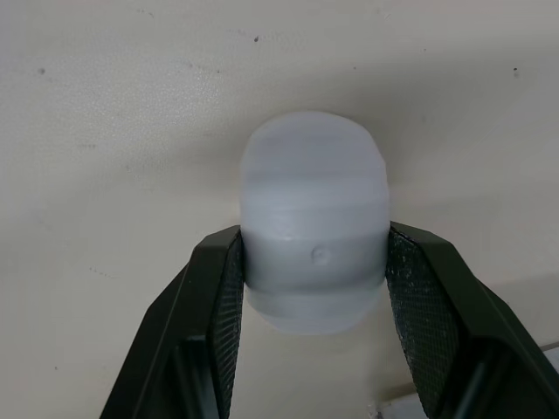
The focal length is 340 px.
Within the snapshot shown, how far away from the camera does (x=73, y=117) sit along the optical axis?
10.0 cm

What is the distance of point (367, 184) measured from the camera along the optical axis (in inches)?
3.31

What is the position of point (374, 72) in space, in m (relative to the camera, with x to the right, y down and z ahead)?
(0.026, -0.039, 0.098)

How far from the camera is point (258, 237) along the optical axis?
0.282 ft

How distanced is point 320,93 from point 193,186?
4.6 cm

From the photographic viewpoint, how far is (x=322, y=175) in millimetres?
82

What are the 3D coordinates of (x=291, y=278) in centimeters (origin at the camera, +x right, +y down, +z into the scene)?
(0.2, 1.7, 8.4)

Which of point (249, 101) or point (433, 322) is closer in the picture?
point (433, 322)

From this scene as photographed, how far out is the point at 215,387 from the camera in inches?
2.58

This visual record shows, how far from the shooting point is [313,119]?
0.314ft

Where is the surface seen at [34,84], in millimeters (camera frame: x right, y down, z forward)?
(-71, -35, 97)

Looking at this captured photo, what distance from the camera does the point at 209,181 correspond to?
10.2 centimetres

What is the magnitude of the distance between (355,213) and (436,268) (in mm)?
22

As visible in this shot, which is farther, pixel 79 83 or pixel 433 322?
pixel 79 83

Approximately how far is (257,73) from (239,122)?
15 millimetres

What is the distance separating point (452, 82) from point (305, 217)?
0.209ft

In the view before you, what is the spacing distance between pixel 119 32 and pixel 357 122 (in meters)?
0.072

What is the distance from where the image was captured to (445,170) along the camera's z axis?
0.332ft

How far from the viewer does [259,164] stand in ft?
0.295

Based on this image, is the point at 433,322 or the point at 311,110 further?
the point at 311,110

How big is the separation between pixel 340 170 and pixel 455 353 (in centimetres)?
4.5
